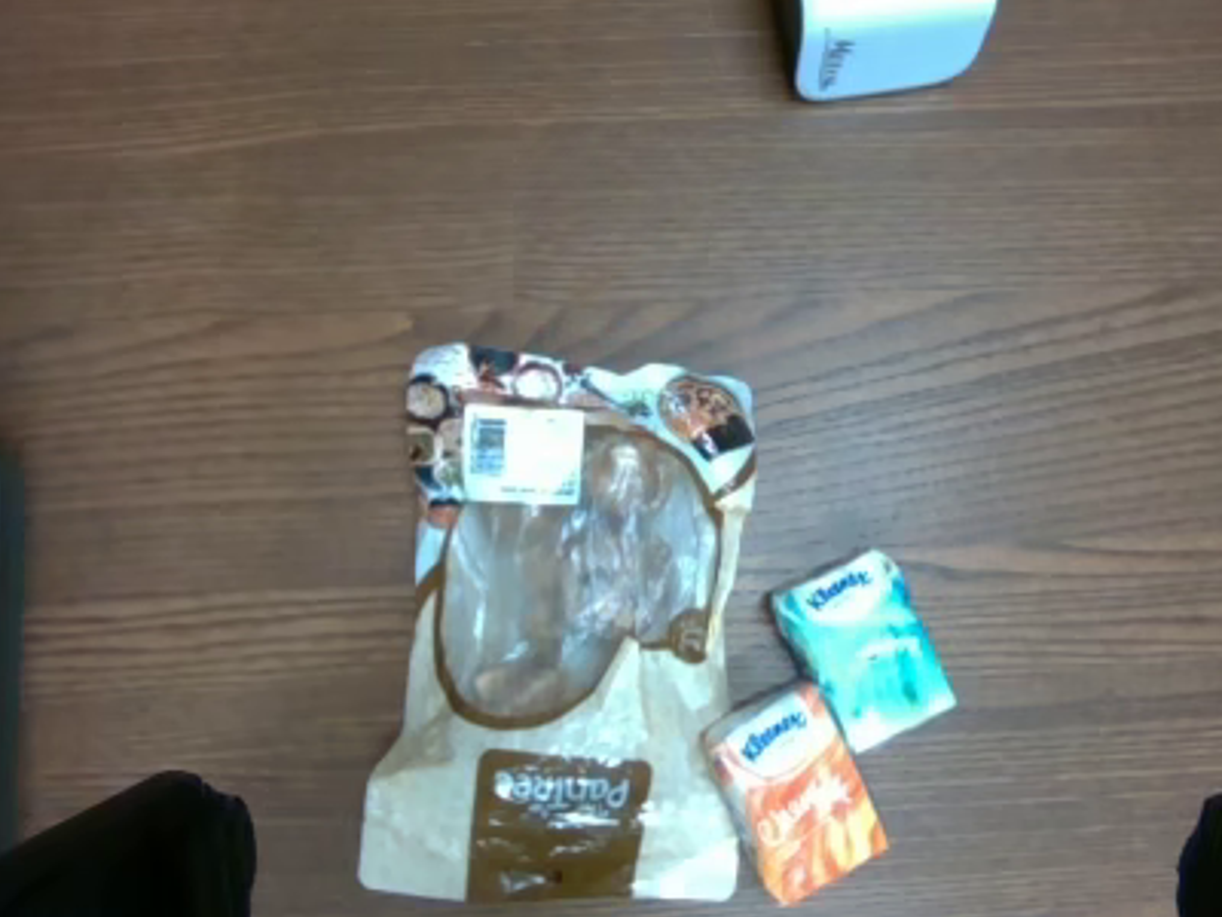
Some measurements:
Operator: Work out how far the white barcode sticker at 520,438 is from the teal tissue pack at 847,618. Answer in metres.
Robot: 0.154 metres
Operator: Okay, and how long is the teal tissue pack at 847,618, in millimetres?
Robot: 72 millimetres
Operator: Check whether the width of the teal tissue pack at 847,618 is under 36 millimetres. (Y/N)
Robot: N
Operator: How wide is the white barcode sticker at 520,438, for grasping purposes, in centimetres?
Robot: 4.9 centimetres
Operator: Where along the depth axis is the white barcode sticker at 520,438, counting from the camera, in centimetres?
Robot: 41.0 centimetres
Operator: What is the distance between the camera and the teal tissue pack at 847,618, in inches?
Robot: 16.2 inches
